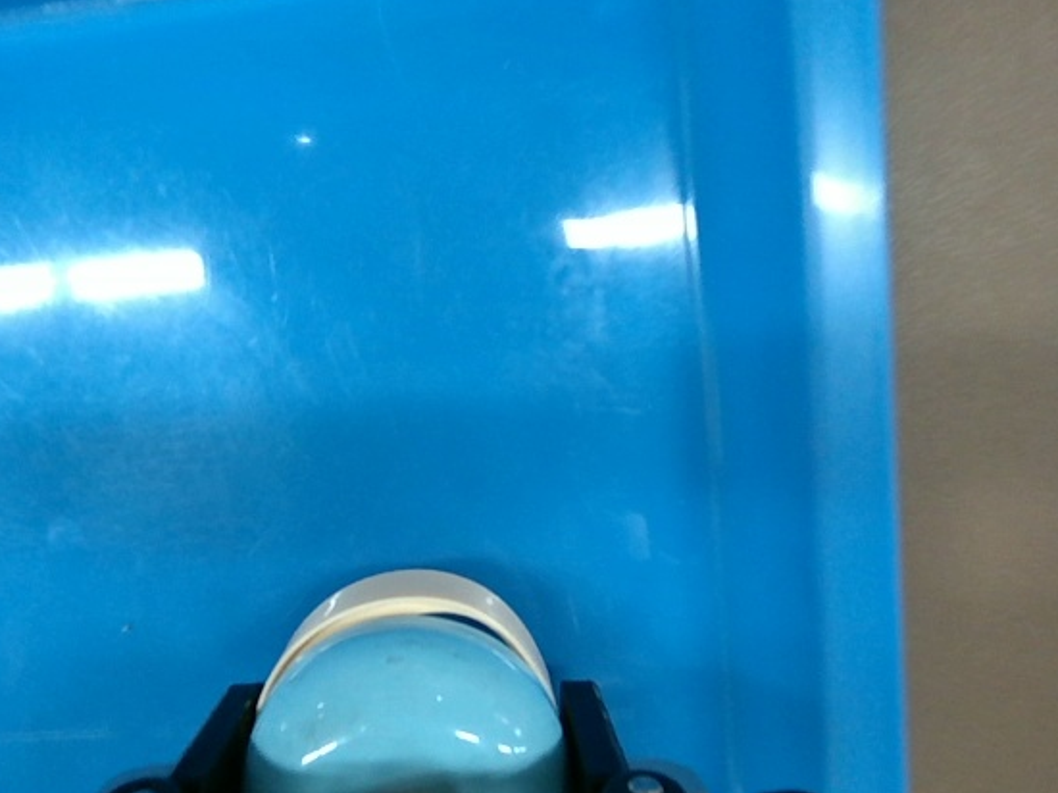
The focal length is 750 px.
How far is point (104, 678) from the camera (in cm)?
17.2
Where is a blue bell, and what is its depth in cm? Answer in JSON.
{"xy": [410, 738], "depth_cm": 11.6}
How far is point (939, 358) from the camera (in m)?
0.154
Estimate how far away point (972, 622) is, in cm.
16.1
